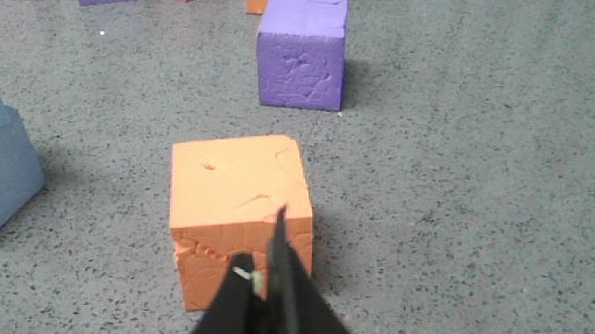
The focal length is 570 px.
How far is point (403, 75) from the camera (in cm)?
44.6
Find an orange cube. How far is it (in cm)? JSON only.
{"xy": [231, 185], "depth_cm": 26.6}
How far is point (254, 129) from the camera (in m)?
0.397
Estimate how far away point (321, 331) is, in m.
0.083
